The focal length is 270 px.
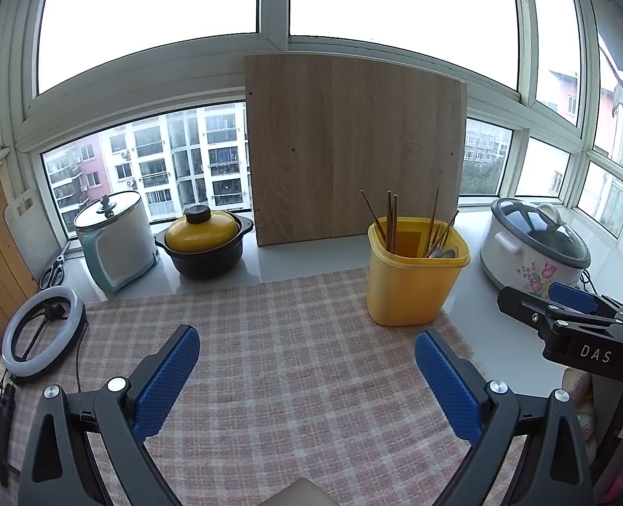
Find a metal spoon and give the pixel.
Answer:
(442, 253)

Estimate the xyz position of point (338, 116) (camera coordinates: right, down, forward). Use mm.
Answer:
(56, -280, 495)

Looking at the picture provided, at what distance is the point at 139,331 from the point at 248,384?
0.216 metres

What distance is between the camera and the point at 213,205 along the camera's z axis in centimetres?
65.5

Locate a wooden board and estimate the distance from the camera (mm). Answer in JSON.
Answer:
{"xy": [356, 154], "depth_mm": 543}

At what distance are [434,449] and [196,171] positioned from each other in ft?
2.343

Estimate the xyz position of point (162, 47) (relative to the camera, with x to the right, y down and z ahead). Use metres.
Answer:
(-0.299, -0.422, 0.355)

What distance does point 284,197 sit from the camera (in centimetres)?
55.0

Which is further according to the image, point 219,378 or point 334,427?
point 219,378

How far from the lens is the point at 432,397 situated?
0.295 m

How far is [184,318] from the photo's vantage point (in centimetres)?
40.1

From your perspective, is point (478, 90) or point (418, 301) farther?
point (478, 90)

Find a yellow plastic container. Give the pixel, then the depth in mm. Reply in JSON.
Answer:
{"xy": [414, 279], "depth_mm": 333}

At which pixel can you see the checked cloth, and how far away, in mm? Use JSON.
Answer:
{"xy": [287, 370], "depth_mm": 338}

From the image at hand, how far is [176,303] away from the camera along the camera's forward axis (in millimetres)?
429

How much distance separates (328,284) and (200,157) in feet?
1.390

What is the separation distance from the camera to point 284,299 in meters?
0.451

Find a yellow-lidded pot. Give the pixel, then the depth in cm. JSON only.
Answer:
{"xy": [205, 245], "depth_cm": 44.5}

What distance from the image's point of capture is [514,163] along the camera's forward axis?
76.7cm

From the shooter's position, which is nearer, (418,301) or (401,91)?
(418,301)

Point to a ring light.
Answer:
[43, 331]

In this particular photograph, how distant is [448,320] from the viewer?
405mm

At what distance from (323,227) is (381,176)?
18.0cm
